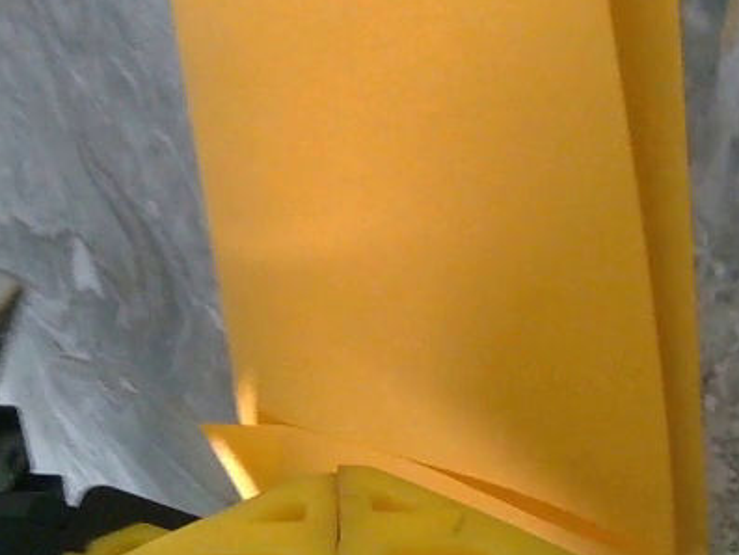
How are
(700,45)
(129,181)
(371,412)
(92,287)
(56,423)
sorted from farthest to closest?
(56,423), (92,287), (129,181), (371,412), (700,45)

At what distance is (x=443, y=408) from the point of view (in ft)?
0.363

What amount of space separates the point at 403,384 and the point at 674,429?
0.138 feet

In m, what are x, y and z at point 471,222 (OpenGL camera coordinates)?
(0.014, 0.007, -0.099)

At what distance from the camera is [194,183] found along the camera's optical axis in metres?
0.154

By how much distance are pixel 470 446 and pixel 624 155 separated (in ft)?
0.160

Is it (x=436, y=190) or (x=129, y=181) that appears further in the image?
(x=129, y=181)

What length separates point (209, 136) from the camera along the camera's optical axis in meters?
0.144

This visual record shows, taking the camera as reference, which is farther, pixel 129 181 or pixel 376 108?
pixel 129 181

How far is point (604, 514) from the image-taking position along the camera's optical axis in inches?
3.73

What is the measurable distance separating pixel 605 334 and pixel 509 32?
0.124ft

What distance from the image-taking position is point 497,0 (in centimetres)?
8.7

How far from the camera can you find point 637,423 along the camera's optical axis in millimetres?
88

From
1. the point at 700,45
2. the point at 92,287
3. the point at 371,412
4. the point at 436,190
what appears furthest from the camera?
the point at 92,287

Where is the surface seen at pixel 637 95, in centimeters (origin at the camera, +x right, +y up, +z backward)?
(2.9, 2.0, -7.8)

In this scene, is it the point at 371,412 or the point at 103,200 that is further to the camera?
the point at 103,200

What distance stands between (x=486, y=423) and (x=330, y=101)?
54 mm

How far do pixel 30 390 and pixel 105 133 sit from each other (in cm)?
15.6

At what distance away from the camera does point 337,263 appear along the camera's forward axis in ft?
0.394

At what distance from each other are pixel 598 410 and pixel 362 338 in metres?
0.041

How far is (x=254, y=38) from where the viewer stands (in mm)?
125

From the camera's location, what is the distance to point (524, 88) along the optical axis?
0.088 m

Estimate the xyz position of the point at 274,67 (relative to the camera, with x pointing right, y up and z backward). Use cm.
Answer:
(-1.6, 3.6, -12.2)
